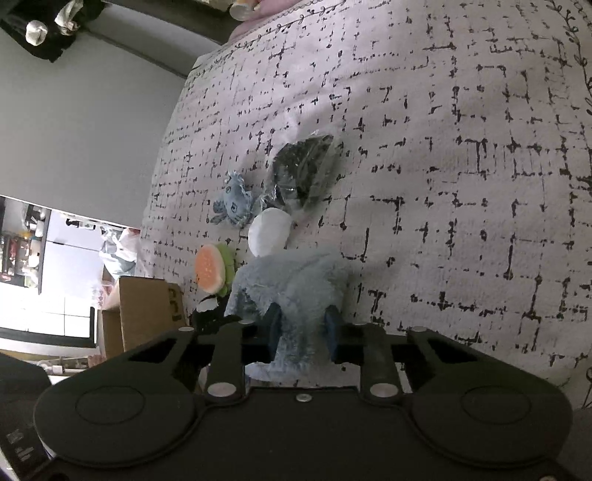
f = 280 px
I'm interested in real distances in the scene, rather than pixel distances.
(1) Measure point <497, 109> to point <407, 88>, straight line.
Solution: Approximately 2.9 inches
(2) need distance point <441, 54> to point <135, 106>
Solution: Approximately 58.9 inches
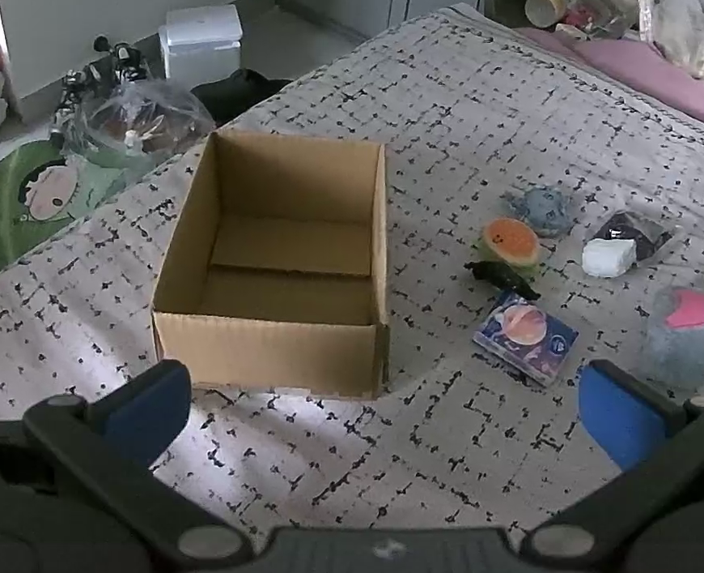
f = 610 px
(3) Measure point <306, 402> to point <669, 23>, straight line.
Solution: Approximately 33.4 inches
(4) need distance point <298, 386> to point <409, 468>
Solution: Approximately 3.8 inches
